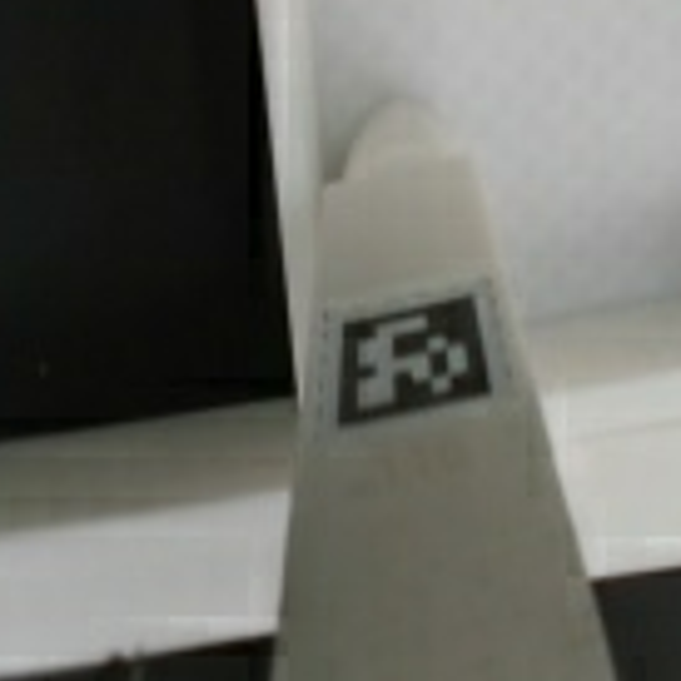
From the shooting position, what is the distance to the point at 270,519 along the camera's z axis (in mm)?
182

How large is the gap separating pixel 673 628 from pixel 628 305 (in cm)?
5.8

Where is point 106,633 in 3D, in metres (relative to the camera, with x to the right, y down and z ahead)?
(-0.054, 0.038, 0.190)

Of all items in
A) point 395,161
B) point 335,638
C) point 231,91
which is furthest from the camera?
point 231,91

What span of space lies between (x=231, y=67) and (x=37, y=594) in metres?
0.082

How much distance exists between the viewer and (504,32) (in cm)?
18.2

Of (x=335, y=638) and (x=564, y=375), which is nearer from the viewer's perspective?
(x=335, y=638)

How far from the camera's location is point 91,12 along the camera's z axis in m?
0.191

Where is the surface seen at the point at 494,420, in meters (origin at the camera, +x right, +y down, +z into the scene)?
(0.019, 0.006, 0.096)

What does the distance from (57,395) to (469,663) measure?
0.164m

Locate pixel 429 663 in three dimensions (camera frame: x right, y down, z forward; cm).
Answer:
(0.8, 1.7, 7.3)

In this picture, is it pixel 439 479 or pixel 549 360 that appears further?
pixel 549 360

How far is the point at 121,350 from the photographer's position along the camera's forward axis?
0.682 ft

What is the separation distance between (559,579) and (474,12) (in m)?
0.120

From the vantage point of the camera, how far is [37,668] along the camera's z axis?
192 mm

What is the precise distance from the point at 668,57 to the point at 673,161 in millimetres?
15

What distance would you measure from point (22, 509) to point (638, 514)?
145 millimetres

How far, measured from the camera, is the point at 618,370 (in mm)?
173

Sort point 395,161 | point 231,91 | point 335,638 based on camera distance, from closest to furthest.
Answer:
1. point 335,638
2. point 395,161
3. point 231,91

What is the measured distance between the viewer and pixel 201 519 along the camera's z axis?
18.3 cm

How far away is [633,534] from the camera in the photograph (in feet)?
0.578

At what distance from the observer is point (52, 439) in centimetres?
21.4

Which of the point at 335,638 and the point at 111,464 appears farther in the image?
the point at 111,464
